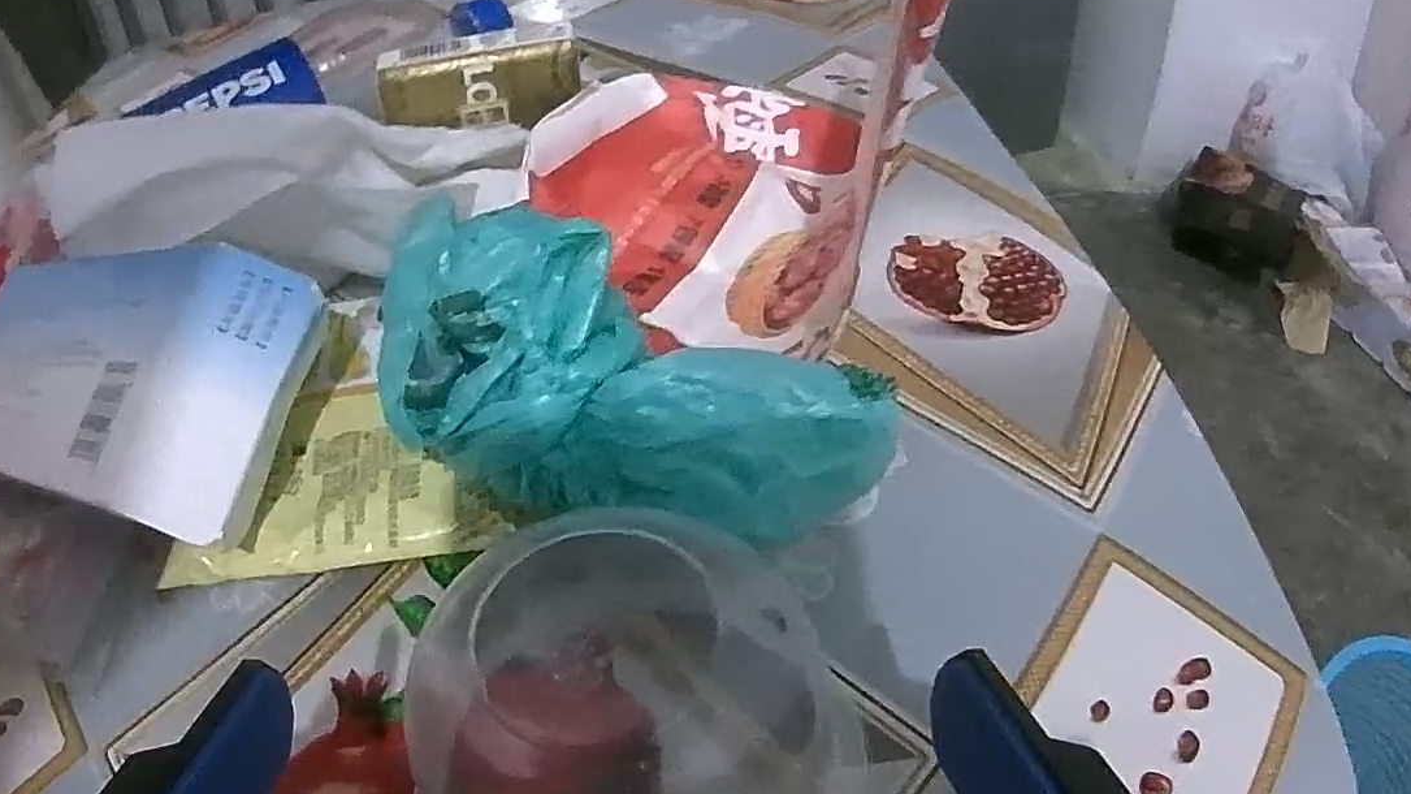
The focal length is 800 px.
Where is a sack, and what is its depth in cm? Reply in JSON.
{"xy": [522, 371], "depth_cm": 14.9}
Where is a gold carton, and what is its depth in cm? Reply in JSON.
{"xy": [485, 77], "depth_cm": 25.5}
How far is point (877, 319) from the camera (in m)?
0.218
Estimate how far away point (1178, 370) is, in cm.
80.0
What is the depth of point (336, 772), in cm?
14.7
